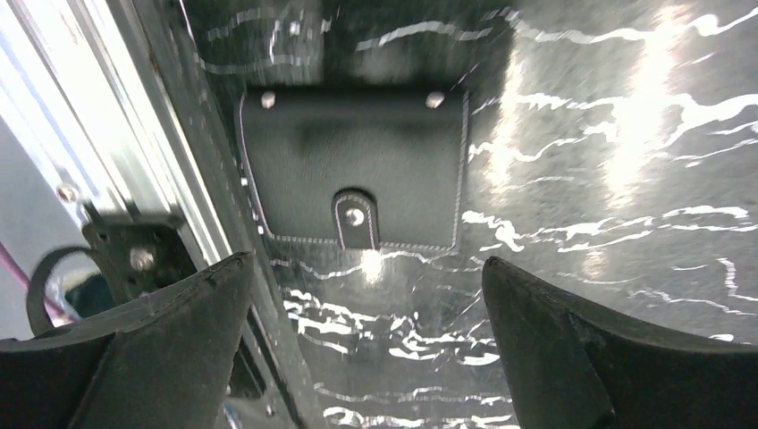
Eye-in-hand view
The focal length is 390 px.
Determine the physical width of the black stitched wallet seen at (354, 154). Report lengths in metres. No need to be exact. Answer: 0.11 metres wide.
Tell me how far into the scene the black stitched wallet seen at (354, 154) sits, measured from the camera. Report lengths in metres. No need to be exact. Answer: Depth: 0.20 metres.
